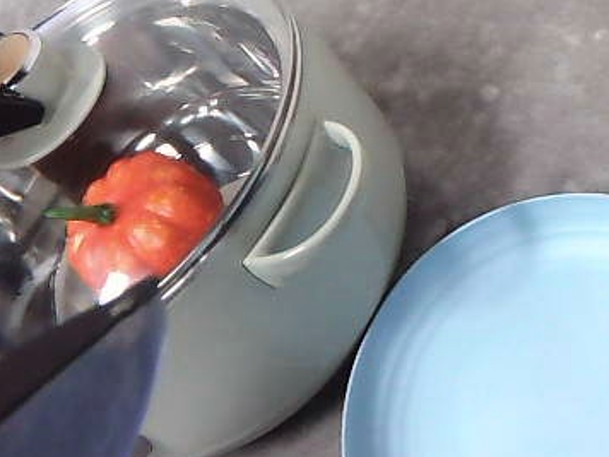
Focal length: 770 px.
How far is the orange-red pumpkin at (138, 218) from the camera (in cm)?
37.3
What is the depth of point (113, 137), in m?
0.472
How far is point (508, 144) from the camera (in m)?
0.436
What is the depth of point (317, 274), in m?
0.336
